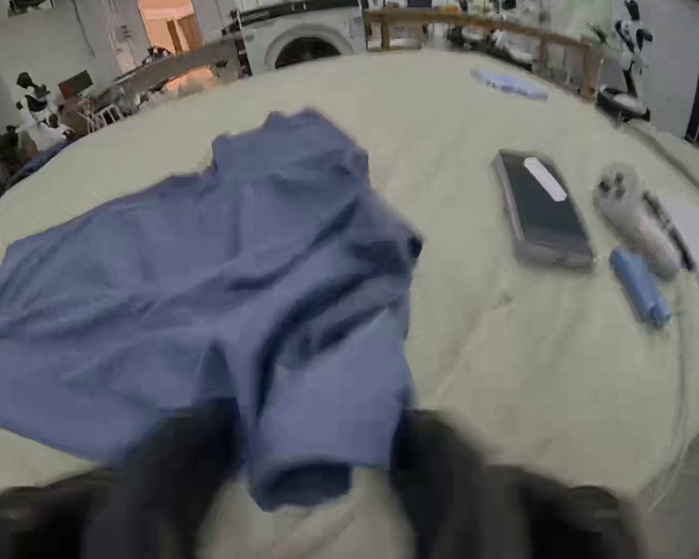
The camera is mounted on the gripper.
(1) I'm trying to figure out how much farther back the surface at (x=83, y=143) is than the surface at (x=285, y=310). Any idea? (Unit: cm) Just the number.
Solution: 55.2
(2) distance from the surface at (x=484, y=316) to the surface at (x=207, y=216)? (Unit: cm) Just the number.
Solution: 20.4
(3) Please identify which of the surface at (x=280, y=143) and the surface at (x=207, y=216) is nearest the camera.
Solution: surface at (x=207, y=216)
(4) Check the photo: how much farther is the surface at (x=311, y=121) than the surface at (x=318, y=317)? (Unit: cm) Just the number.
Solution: 23.3
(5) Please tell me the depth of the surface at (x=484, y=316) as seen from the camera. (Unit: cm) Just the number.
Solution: 18.3
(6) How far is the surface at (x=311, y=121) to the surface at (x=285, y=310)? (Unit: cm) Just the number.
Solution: 33.4
